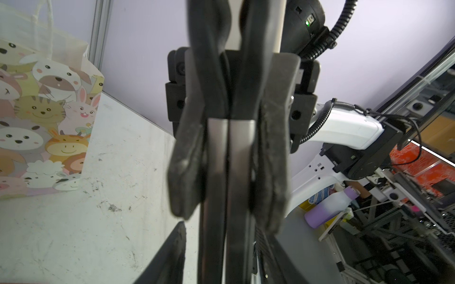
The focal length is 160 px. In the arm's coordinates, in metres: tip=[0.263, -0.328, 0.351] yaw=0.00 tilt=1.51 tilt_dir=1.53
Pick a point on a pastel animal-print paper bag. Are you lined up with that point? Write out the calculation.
Pastel animal-print paper bag: at (49, 94)
Going straight down, the gripper lands: below the image
Offset right in the image ≈ -0.227 m
Offset up in the image ≈ 0.179 m
Image right, in the arm's axes = (cos(yaw), sin(yaw)) = (cos(0.00), sin(0.00)) = (1.000, 0.000)
Image up, in the arm's axes = (-sin(yaw), cos(yaw)) = (0.000, 1.000)
Move = offset right × image right + offset up × image up = -0.227 × (1.000, 0.000) + 0.179 × (0.000, 1.000) = (-0.227, 0.179) m
Target = tip + move = (0.263, -0.328) + (-0.227, 0.179) = (0.036, -0.149) m
Length of the move = √((-0.227)² + 0.179²) = 0.289 m
Lined up (within 0.02 m)? 0.289 ≥ 0.02, so no
